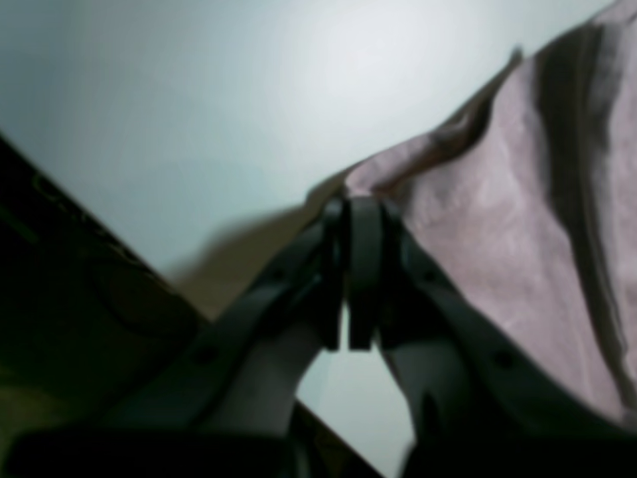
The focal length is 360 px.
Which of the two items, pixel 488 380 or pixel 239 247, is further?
pixel 239 247

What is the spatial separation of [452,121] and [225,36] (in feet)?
0.303

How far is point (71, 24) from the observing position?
9.8 centimetres

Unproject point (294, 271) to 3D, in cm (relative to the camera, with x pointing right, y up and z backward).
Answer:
(-0.5, -0.8, -8.6)

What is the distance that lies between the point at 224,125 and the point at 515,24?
0.133 m

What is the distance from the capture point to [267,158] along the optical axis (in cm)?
12.6

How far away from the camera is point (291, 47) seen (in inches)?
4.81

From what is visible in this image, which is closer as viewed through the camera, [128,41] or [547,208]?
[128,41]

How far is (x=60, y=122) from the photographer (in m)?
0.103

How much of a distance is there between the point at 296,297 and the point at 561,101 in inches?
6.73

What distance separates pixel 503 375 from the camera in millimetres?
57

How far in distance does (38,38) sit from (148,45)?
25 millimetres

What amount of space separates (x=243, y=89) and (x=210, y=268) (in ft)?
0.196

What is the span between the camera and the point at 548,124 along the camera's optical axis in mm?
169

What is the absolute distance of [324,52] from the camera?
0.415 feet

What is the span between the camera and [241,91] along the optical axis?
120 millimetres

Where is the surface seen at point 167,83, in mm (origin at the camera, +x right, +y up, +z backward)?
(-44, 46, -111)

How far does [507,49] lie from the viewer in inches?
5.98

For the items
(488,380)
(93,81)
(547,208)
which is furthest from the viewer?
(547,208)

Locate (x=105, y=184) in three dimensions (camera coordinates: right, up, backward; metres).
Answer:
(-0.061, 0.016, -0.111)

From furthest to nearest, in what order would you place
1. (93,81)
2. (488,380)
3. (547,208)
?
(547,208)
(93,81)
(488,380)

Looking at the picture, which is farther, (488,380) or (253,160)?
(253,160)

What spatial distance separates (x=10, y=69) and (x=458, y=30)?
0.147m
